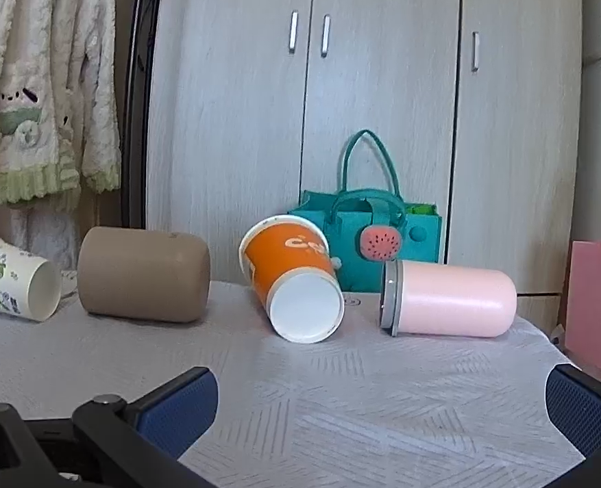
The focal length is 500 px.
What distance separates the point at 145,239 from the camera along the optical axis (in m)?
0.41

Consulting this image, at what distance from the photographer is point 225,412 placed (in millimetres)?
280

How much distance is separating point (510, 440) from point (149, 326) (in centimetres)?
29.2

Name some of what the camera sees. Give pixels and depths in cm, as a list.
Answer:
- pink cup [449,298]: 40.1 cm
- orange cup [295,281]: 38.2 cm
- brown cup [143,274]: 39.5 cm
- white printed cup [9,289]: 37.7 cm
- table [30,394]: 27.3 cm

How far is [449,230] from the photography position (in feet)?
3.83

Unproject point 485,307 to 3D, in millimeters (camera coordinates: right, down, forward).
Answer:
(151, 53, 399)

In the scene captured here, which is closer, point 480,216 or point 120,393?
point 120,393

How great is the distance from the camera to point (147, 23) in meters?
1.33

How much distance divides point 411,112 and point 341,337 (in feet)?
2.73

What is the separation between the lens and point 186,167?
111.7 cm

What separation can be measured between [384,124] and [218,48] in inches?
16.31

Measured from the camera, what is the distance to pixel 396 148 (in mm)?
1132

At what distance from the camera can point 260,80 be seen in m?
1.09

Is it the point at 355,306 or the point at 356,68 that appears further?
the point at 356,68

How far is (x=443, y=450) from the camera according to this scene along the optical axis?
24.4 cm

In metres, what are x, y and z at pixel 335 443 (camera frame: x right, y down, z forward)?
(0.016, 0.104, 0.251)

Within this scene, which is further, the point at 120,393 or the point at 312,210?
the point at 312,210

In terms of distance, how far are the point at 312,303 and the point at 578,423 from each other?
0.30m
